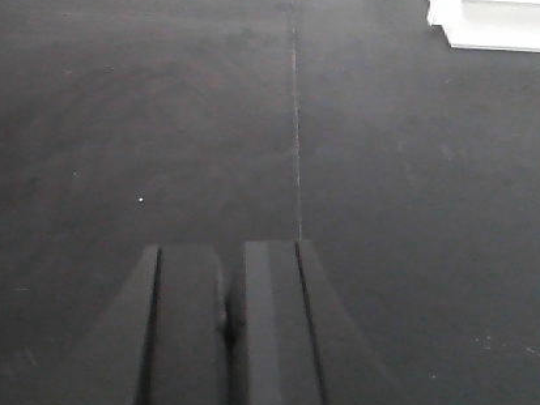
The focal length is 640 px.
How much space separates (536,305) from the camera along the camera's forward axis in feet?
1.09

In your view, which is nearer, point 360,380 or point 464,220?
point 360,380

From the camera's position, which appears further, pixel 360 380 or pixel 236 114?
pixel 236 114

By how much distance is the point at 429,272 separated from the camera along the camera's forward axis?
343 millimetres

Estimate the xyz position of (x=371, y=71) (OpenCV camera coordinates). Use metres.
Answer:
(0.082, -0.106, 0.518)

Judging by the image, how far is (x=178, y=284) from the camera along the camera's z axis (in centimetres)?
10.1

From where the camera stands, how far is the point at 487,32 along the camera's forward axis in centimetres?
54.4

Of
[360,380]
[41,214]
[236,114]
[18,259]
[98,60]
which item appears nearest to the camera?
[360,380]

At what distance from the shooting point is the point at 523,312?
327mm

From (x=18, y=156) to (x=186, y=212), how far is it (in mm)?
120

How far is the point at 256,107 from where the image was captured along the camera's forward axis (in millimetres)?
462

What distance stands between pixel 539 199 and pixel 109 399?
0.37 metres

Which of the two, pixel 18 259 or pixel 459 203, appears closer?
pixel 18 259

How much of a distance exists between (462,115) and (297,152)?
0.434 feet

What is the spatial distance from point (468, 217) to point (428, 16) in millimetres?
283

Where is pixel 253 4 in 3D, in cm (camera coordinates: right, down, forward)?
(-1.6, -19.5, 61.9)

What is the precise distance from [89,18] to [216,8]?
0.397ft

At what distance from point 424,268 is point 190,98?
0.700 ft

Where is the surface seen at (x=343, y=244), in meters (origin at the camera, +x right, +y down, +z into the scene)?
(0.039, 0.022, 0.355)

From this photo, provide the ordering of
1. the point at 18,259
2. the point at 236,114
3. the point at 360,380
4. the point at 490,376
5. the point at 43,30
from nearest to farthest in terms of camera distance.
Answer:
the point at 360,380 → the point at 490,376 → the point at 18,259 → the point at 236,114 → the point at 43,30

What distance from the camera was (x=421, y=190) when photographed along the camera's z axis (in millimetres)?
397

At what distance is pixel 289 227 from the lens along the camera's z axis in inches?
14.27

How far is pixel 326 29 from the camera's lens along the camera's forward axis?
1.899 ft
